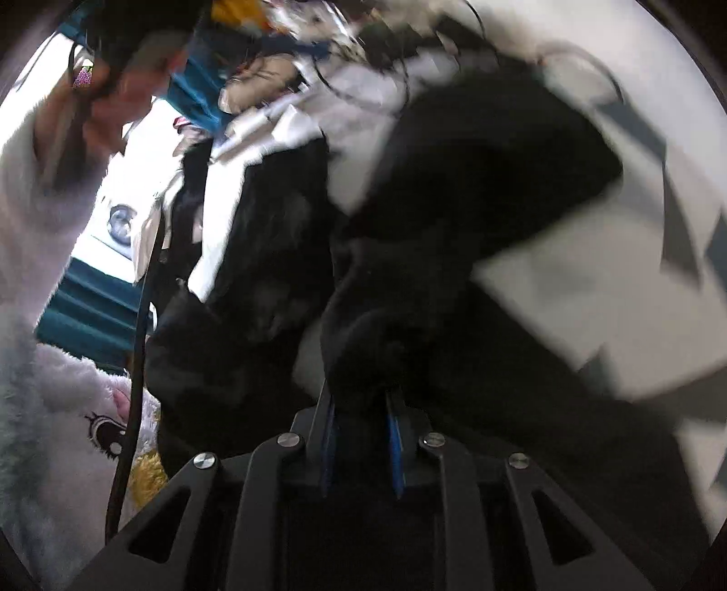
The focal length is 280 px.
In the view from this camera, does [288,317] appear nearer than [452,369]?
No

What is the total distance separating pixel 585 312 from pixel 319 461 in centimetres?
15.4

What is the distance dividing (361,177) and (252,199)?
0.306ft

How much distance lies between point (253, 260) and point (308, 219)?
0.048m

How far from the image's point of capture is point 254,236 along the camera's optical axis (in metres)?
0.184

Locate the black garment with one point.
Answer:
(454, 182)

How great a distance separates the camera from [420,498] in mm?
61

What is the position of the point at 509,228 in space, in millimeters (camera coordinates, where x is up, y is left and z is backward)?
(48, -92, -149)

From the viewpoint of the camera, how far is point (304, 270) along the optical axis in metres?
0.180

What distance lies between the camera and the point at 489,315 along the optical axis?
13.8 cm

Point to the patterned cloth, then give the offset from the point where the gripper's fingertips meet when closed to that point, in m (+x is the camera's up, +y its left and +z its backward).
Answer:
[590, 282], offset (0.051, -0.136, 0.006)

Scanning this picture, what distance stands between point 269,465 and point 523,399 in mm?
120

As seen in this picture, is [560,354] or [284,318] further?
[284,318]

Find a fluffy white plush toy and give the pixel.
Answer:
(82, 409)

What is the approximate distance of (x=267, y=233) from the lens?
18.2 cm

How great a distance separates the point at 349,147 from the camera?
246mm

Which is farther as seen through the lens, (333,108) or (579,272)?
(333,108)

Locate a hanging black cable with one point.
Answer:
(141, 318)

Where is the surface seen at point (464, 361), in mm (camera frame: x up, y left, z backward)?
(-26, -52, -129)

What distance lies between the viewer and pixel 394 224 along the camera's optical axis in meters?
0.143

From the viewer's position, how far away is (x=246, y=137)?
0.373 m
